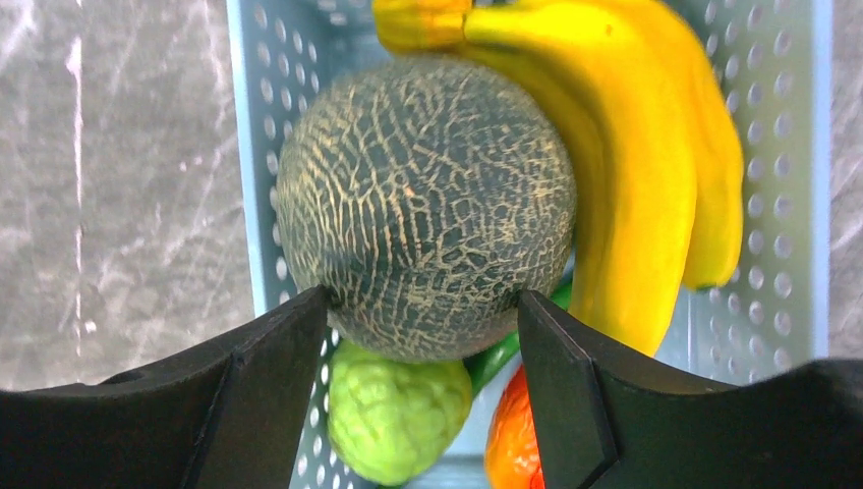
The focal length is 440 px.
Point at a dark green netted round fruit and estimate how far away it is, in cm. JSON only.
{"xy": [426, 183], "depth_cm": 13.1}
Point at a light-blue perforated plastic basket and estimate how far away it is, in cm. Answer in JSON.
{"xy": [747, 331], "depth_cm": 19.2}
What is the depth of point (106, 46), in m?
0.260
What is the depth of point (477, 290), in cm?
13.6
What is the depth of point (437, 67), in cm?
14.7
